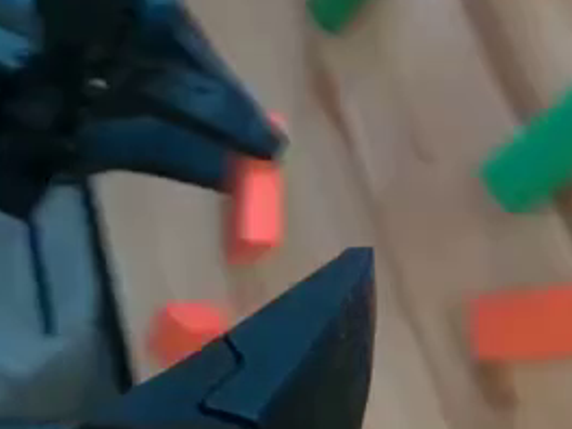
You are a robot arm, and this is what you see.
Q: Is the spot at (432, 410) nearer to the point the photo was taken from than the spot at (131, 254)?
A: yes
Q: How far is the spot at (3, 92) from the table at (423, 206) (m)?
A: 0.188 m
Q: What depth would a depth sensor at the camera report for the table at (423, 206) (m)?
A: 0.352 m
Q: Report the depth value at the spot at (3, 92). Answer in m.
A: 0.279 m
